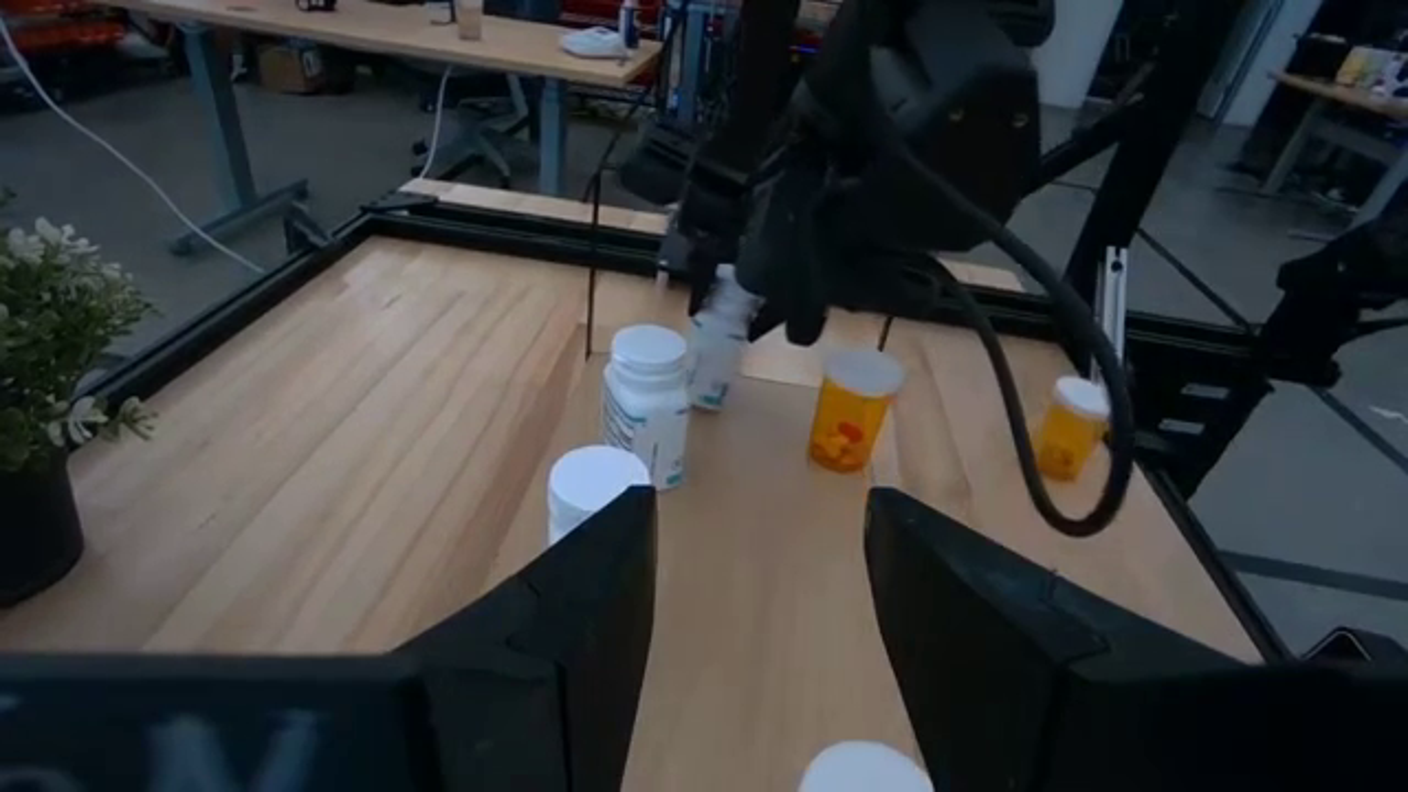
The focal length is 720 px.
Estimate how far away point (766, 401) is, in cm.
49.8
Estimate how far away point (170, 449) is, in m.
0.44
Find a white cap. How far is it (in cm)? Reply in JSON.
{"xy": [1083, 397], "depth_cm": 51.2}
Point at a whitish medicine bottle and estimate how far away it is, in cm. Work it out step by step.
Position in the image: (643, 383)
Edges: (603, 408), (687, 408)
Apparent size = 687 - 603 = 84 px
Actual size ~ 4.3 cm
Distance = focal length * actual size / apparent size = 720 * 4.3 / 84 = 36.9 cm
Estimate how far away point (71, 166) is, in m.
2.92
